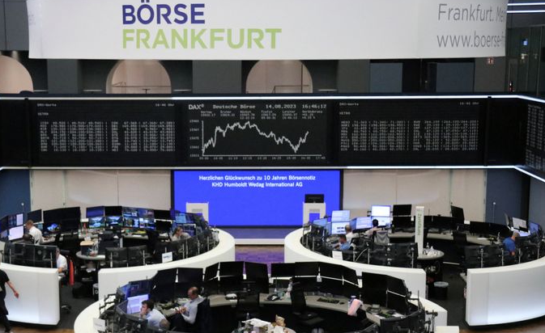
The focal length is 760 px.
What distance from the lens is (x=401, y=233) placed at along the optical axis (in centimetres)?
1657

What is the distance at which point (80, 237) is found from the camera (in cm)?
1588

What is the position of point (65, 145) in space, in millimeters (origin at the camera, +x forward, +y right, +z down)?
(17165, -4693, -469)

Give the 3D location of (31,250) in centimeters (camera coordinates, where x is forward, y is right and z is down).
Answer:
(1288, -410, 144)

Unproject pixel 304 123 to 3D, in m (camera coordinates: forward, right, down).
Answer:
(17.23, 0.72, -0.98)

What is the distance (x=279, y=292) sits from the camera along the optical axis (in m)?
12.0

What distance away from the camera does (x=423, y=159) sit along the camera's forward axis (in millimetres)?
17501

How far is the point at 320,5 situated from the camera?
538cm

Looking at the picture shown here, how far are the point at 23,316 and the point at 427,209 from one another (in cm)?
974

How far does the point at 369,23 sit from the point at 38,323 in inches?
363

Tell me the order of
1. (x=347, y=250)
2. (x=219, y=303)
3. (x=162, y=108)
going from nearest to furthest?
(x=219, y=303) < (x=347, y=250) < (x=162, y=108)

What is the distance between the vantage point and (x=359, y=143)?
1736 centimetres

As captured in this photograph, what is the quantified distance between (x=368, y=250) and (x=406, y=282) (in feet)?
3.33

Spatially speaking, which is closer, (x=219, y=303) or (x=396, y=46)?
(x=396, y=46)

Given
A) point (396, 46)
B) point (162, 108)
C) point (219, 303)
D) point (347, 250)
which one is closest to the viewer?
point (396, 46)

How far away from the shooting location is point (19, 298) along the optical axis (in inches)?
496

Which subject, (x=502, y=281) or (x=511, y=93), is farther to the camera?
(x=511, y=93)

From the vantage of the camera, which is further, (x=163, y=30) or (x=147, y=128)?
(x=147, y=128)

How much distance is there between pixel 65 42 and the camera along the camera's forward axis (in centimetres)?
560

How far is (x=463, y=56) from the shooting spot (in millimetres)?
5896

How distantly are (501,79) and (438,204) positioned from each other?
3.66 metres

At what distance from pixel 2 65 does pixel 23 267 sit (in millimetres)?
13874

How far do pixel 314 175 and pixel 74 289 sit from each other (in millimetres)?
6351
